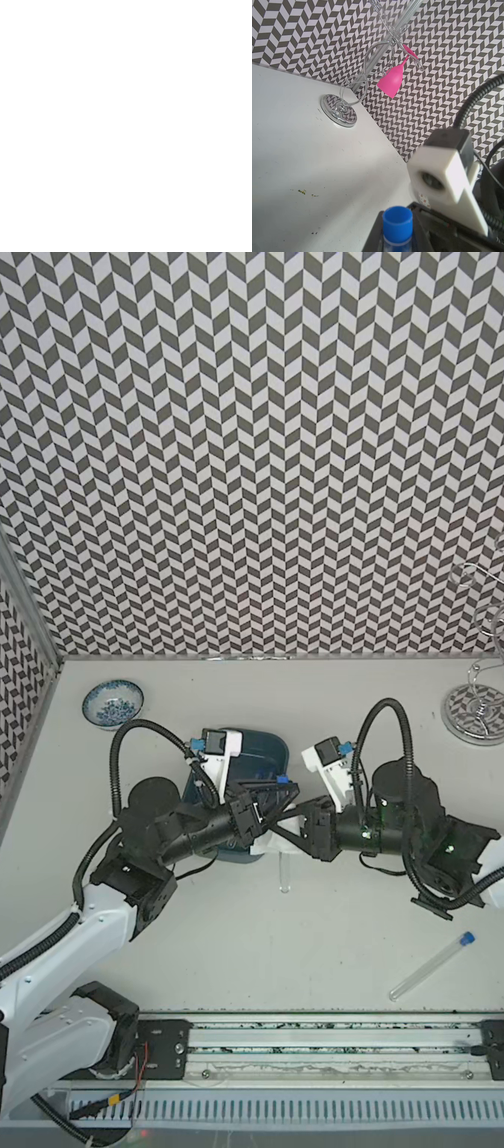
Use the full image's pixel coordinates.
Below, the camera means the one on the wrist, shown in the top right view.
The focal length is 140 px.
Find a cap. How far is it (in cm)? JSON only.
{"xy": [398, 225], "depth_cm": 7.0}
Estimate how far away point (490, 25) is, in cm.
56.2
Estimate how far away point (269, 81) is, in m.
0.448
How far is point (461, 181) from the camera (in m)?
0.092
